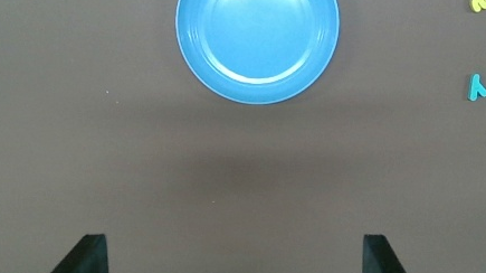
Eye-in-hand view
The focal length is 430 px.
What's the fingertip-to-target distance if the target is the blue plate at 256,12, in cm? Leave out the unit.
40.1
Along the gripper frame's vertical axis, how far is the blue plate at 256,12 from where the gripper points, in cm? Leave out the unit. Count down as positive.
-11.2
